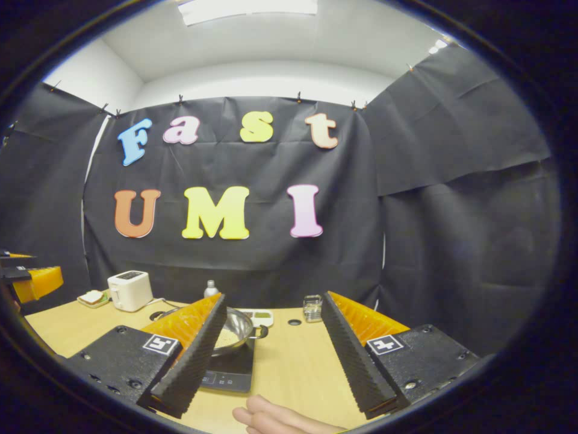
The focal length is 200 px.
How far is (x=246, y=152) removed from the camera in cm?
105.4

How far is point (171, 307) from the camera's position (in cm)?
68.6

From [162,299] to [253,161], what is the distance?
0.998 meters

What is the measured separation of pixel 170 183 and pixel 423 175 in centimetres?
131.5

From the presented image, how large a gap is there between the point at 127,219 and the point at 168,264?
413 millimetres

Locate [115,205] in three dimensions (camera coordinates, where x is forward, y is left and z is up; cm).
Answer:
(83.2, 107.4, 9.5)

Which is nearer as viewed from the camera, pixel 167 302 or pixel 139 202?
pixel 167 302

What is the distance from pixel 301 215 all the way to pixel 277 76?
166.0 cm

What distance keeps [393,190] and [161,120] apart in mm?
1593

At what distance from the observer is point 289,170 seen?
1041 mm

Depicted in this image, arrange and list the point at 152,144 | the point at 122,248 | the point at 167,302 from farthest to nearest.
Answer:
the point at 152,144
the point at 122,248
the point at 167,302

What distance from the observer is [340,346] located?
0.287 feet

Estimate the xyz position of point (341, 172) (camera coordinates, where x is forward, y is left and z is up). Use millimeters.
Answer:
(1047, -303, 289)

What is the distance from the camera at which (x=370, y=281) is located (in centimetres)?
94.5

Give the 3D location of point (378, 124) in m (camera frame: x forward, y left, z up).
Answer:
(1.024, -0.596, 0.681)

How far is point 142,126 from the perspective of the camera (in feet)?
3.109

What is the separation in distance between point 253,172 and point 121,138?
1.103m

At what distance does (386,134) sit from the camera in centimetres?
94.8

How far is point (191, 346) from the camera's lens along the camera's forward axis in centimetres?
6.4

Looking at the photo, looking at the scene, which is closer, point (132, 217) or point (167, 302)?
point (167, 302)

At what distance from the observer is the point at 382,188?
3.270 ft

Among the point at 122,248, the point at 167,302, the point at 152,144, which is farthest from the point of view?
the point at 152,144

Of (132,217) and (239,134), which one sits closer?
(132,217)
